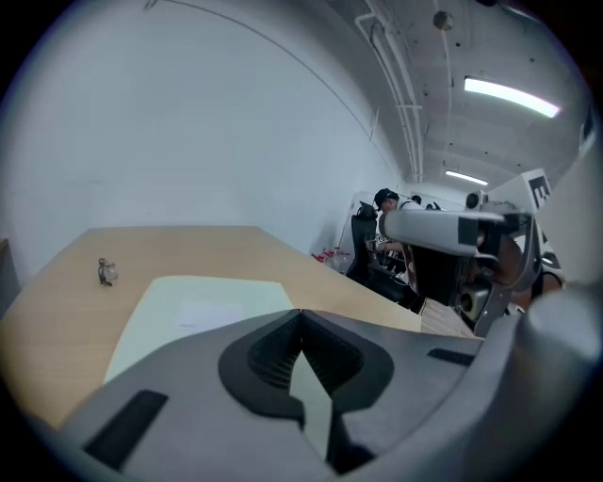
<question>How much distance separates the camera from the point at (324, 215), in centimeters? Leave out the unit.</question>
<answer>153.6</answer>
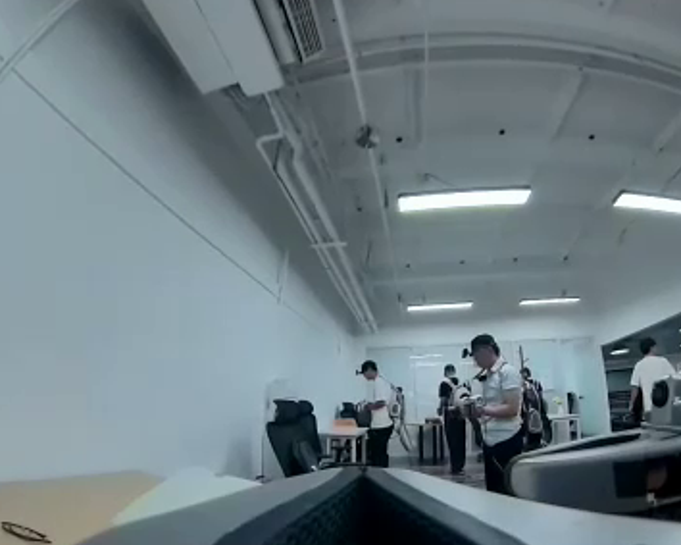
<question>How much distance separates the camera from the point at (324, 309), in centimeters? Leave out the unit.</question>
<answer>427.2</answer>
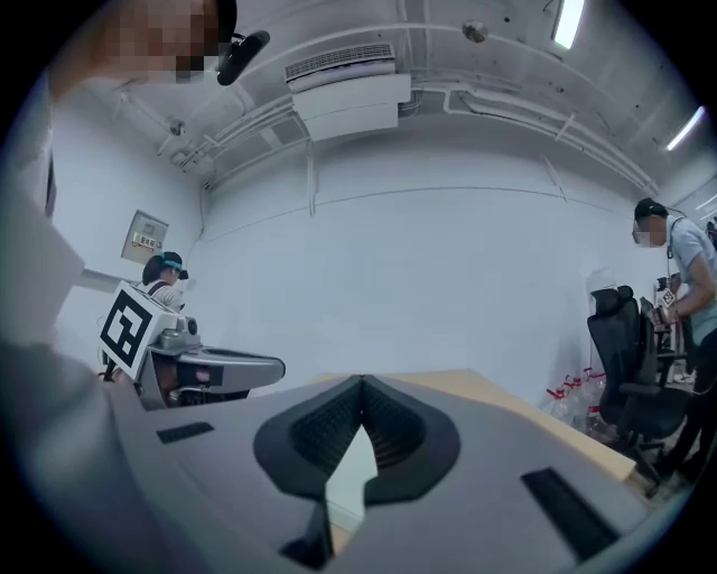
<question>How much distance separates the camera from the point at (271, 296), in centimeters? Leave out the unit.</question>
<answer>131.1</answer>
